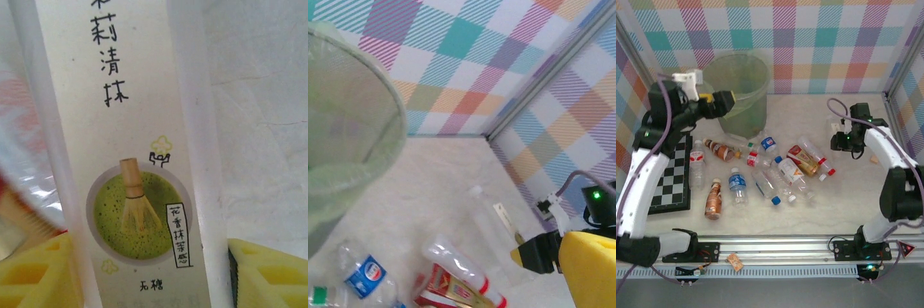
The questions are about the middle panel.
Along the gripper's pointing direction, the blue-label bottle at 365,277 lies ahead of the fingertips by 209 millimeters.
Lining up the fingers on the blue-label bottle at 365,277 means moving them 91 millimeters left and 287 millimeters down.
